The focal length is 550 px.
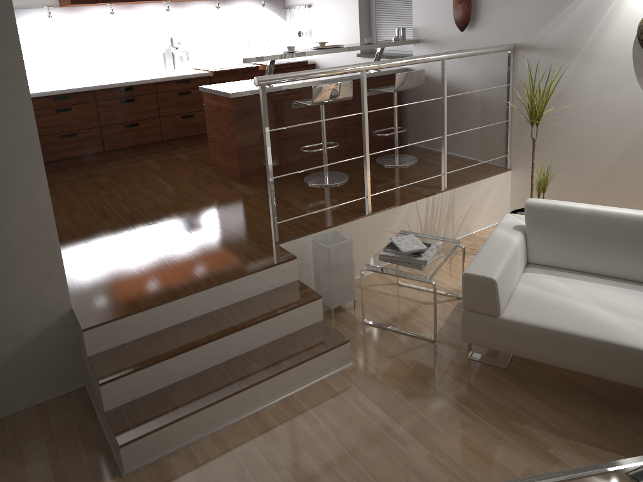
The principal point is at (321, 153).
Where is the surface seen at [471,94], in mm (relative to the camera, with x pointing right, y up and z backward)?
(1335, 520, -4880)

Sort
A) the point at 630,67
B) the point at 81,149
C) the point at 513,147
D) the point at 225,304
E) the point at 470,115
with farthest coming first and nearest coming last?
the point at 81,149
the point at 470,115
the point at 513,147
the point at 630,67
the point at 225,304

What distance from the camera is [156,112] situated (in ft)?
19.3

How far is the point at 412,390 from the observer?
2742 mm

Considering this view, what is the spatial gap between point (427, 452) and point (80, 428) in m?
1.62

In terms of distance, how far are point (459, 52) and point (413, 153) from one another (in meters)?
1.47

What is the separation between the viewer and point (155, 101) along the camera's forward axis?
5856 millimetres

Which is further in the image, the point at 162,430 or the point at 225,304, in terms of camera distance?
the point at 225,304

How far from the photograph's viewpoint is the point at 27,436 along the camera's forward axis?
259 centimetres

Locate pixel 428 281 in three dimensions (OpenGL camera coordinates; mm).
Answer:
(591, -709, -3035)

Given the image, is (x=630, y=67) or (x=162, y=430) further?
(x=630, y=67)

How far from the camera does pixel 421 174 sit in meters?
4.66

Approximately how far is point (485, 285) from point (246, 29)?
5161 mm

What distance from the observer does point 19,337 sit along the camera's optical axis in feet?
8.89

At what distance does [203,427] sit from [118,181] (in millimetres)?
2976

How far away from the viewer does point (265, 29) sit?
7117mm

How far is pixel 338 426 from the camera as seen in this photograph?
2535 mm

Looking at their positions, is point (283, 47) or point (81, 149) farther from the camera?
point (283, 47)

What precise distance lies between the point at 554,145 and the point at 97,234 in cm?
346

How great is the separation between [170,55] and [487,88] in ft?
11.9

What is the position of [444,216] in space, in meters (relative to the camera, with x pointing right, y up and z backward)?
(0.96, -0.49, -4.30)

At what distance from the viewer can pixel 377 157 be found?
5.26 metres

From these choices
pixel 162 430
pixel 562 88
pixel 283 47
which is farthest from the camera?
pixel 283 47
